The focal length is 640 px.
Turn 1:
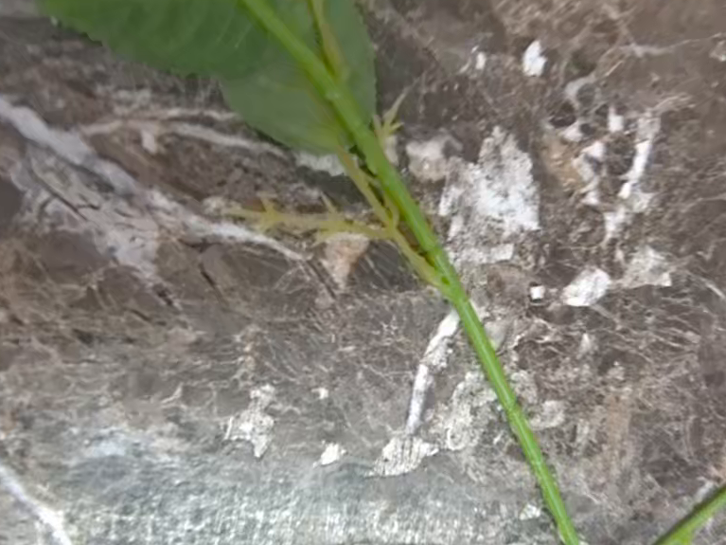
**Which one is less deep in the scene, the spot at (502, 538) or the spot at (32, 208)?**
the spot at (32, 208)

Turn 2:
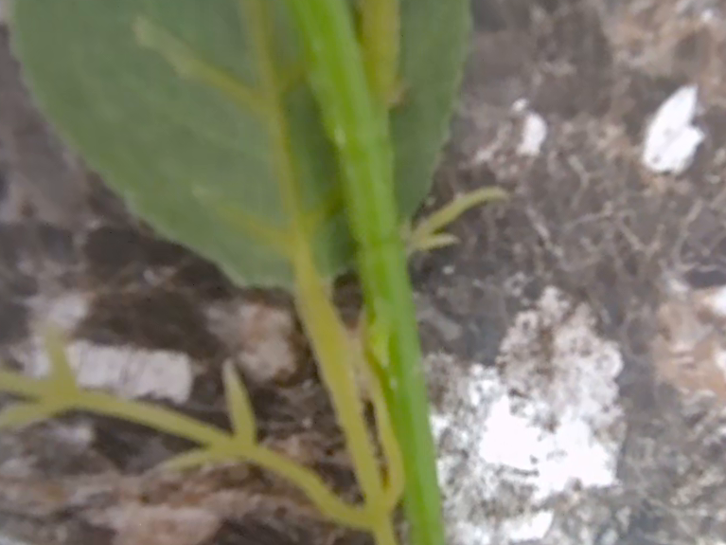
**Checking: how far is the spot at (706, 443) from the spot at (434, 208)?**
48 mm

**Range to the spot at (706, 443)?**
77 mm

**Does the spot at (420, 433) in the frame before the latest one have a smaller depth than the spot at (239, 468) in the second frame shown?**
no

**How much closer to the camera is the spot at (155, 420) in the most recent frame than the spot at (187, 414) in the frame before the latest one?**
106 mm

